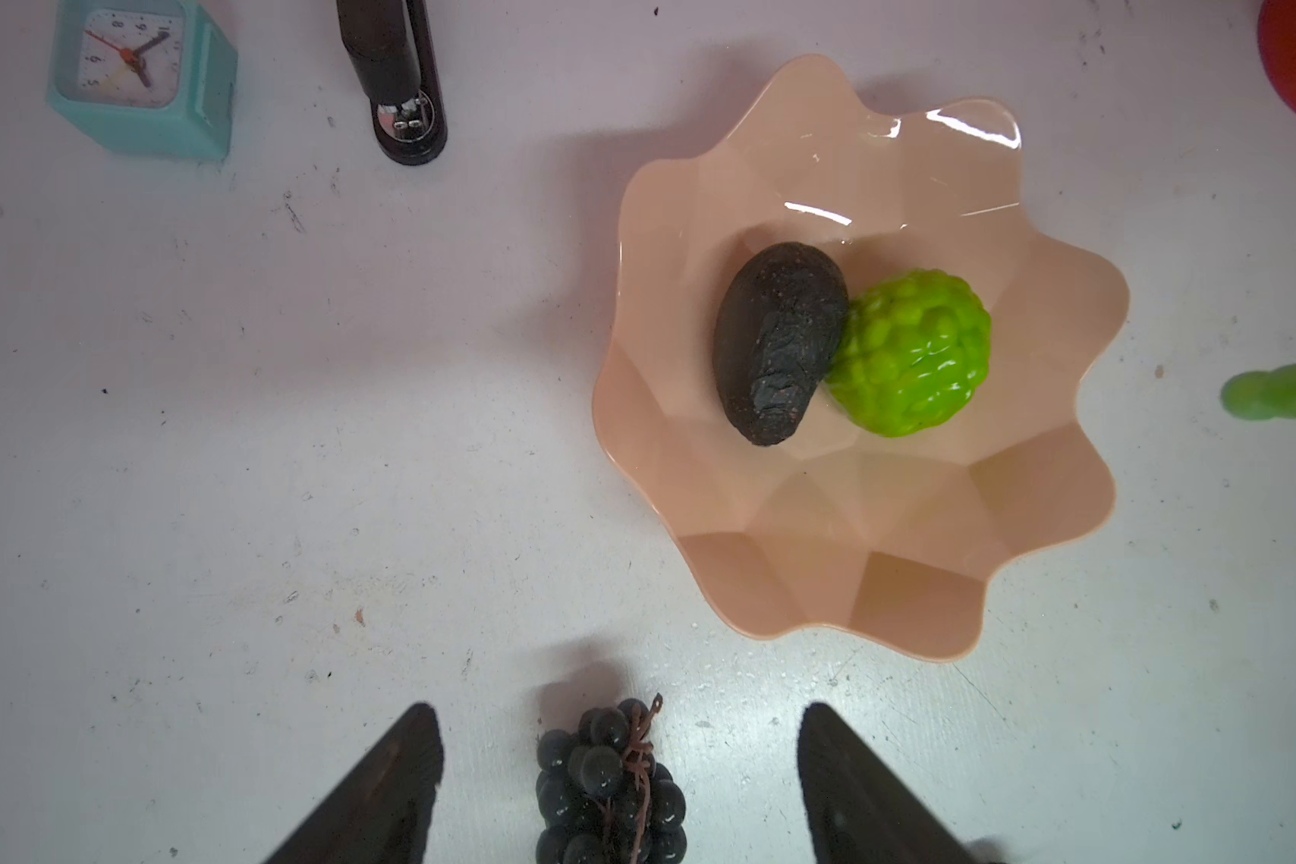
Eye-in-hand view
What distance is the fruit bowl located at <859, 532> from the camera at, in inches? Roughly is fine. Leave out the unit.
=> 11
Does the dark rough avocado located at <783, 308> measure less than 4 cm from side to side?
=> no
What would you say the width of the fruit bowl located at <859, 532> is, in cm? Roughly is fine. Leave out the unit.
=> 23
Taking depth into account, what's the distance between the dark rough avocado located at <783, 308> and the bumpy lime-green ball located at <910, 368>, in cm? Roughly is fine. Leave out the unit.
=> 6
